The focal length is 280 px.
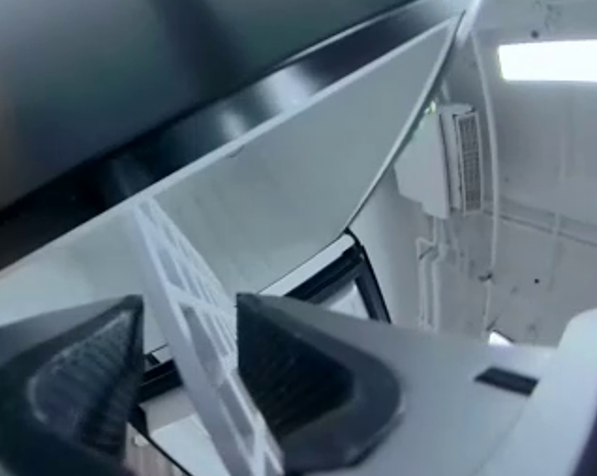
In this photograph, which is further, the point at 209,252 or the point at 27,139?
the point at 209,252

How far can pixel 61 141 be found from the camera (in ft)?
0.186

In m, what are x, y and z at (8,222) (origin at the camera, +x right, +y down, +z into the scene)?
(-0.076, 0.001, 0.051)

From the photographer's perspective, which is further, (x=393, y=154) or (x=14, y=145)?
(x=393, y=154)

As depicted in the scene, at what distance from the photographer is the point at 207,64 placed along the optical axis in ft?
0.228

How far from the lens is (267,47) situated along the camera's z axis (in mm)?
74

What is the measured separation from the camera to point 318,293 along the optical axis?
458mm

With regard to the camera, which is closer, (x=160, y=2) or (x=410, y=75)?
(x=160, y=2)

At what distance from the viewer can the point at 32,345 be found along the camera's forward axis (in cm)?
5.4

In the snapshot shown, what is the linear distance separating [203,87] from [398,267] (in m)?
3.706

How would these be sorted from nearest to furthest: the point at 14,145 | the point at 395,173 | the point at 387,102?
the point at 14,145 < the point at 387,102 < the point at 395,173

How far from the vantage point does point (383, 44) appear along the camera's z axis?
0.322ft

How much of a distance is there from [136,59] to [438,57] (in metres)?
0.173

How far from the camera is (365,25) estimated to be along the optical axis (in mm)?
84

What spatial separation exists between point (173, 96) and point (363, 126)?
0.692 feet

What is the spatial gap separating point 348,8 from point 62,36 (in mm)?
123

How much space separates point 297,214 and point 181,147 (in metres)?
0.408

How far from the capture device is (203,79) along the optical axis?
67mm

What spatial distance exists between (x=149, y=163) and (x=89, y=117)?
0.94 inches

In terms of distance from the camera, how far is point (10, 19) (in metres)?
0.079

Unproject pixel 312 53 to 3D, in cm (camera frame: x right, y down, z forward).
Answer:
(0.8, -5.6, 7.8)

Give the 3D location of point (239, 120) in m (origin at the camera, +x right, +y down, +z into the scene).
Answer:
(-0.016, -0.035, 0.079)

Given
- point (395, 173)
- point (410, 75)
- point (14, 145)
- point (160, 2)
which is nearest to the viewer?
point (14, 145)
